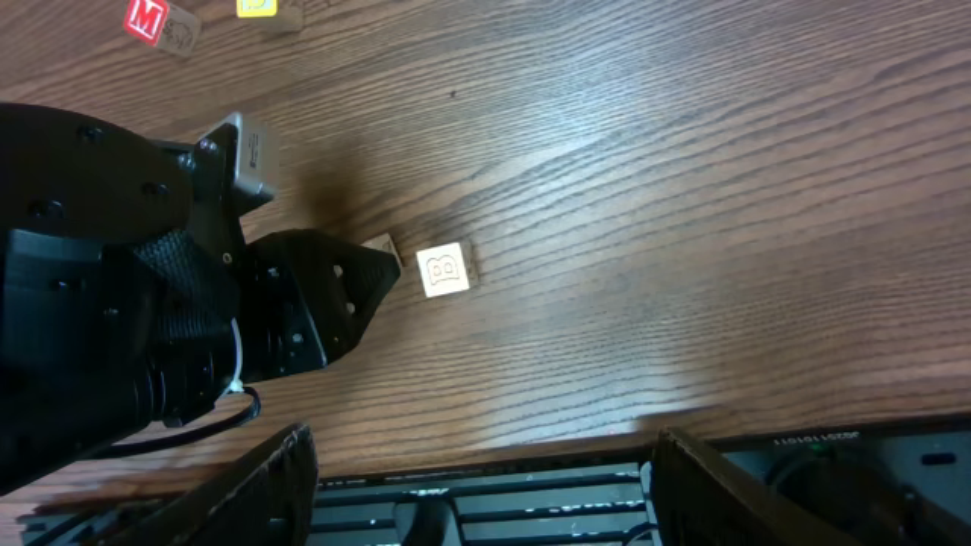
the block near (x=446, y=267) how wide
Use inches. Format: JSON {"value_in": 1.3}
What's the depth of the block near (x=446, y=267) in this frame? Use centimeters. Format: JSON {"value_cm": 31.1}
